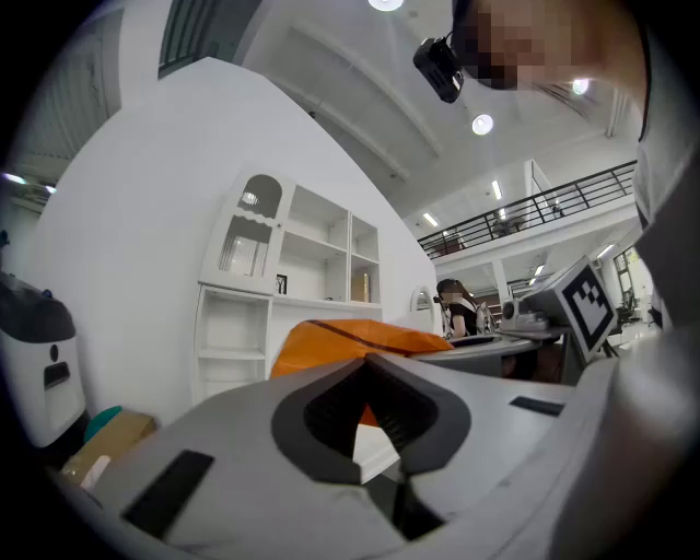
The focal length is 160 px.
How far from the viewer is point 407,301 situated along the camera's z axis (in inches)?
70.00

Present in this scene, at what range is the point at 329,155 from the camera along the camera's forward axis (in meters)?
1.457

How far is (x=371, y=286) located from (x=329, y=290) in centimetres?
29.3

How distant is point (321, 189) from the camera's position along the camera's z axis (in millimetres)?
1272

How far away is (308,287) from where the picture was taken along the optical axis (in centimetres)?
101.4

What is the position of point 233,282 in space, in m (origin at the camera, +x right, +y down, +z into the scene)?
(-0.459, 0.019, 0.544)

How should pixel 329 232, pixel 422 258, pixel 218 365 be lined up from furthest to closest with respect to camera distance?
pixel 422 258 → pixel 329 232 → pixel 218 365

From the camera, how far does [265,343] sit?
0.589 metres

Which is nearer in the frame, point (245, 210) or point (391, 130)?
point (245, 210)

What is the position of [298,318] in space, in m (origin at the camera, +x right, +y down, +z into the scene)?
(-0.333, 0.242, 0.926)

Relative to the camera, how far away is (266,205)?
68.8cm

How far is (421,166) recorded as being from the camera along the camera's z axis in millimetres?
3623

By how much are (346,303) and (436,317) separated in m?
1.716

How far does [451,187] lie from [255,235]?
14.867 feet

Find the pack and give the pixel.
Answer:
[351,337]

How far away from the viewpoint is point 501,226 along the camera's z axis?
3.059 m

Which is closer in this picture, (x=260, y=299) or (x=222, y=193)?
(x=260, y=299)

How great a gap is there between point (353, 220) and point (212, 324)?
104.9 centimetres
